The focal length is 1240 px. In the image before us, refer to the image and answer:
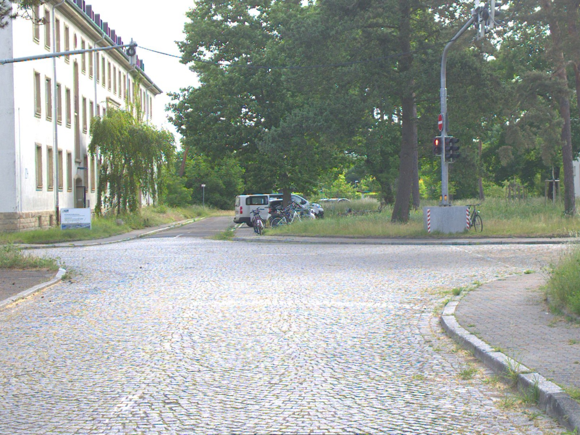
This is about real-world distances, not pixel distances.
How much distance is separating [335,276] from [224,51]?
1788 inches

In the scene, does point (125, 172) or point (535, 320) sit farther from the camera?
point (125, 172)

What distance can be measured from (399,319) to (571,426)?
7315 millimetres

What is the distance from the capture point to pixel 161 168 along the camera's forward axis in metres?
74.6

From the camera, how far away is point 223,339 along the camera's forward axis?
13.4m

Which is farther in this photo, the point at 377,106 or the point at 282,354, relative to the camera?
the point at 377,106

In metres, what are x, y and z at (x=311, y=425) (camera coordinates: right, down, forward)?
(0.15, 1.39, 8.37)

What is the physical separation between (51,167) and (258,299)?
43.2 metres

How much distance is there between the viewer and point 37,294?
20832 mm

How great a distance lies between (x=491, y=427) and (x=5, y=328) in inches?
329

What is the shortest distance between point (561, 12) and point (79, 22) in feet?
115

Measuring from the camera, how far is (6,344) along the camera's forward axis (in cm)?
1343

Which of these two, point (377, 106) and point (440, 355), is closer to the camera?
point (440, 355)

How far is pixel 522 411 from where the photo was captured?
357 inches

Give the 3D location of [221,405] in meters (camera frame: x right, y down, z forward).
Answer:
(-0.51, 1.39, 9.21)

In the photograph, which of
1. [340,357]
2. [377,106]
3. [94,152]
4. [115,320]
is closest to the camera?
[340,357]

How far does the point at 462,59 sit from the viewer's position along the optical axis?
46.0 m

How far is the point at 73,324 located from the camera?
50.7ft

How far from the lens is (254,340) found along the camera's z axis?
13145 mm

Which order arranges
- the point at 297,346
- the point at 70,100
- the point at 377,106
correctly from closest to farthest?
the point at 297,346 < the point at 377,106 < the point at 70,100

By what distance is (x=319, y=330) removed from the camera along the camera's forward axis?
561 inches

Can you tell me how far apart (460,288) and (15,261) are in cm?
1006

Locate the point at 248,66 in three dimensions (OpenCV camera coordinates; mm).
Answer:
(-2002, -7346, 60627)
